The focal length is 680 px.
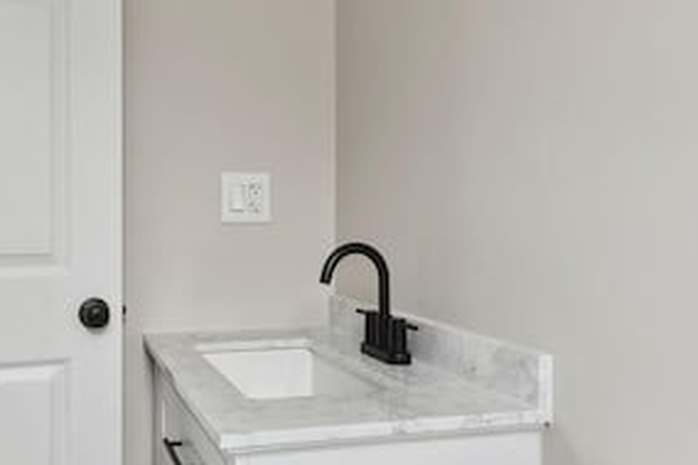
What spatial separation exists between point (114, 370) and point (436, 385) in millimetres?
666

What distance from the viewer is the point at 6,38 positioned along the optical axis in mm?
1255

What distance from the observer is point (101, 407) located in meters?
1.39

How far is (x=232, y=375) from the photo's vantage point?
152 centimetres

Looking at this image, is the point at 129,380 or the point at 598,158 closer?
the point at 598,158

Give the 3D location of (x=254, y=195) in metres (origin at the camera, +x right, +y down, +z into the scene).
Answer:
(-0.25, -0.09, 1.68)

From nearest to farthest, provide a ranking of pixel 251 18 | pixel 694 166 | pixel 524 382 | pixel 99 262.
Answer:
pixel 694 166 → pixel 524 382 → pixel 99 262 → pixel 251 18

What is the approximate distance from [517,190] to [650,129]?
256 millimetres

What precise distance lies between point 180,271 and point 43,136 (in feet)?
1.57

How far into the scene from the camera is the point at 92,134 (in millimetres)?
1349

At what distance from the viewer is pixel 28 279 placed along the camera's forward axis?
130 centimetres

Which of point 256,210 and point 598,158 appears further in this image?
point 256,210

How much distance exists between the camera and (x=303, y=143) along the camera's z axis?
174cm

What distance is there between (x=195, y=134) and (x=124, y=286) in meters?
0.41

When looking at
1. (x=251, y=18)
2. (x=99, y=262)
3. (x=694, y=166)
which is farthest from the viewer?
(x=251, y=18)

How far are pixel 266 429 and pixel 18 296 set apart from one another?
0.67m

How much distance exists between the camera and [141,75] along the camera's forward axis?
5.03 ft

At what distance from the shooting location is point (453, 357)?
51.3 inches

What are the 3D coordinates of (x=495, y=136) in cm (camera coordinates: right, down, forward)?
(24, -17, 122)

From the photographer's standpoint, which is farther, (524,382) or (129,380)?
(129,380)

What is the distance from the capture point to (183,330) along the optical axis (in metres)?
1.62

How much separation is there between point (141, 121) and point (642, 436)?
1154mm

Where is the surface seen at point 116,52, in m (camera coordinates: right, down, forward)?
(-0.50, -0.38, 1.36)
